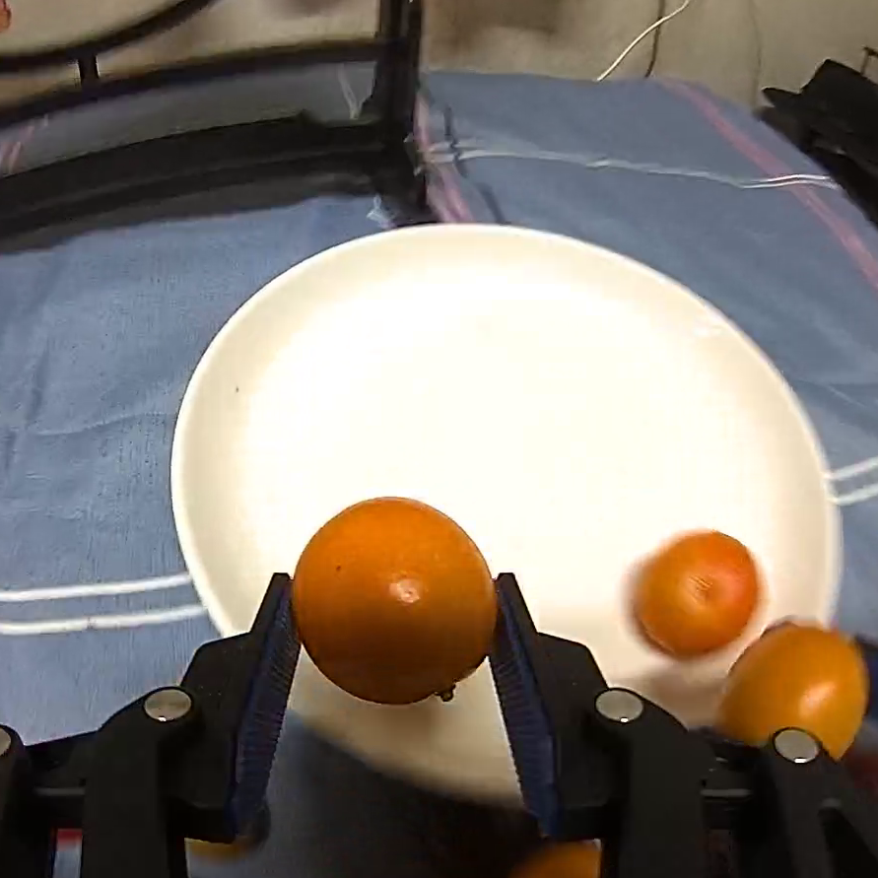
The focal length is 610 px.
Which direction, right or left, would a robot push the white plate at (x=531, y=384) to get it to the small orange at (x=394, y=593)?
left
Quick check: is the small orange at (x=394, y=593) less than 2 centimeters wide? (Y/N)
N
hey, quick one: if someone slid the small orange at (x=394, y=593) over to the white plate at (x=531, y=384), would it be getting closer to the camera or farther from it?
farther
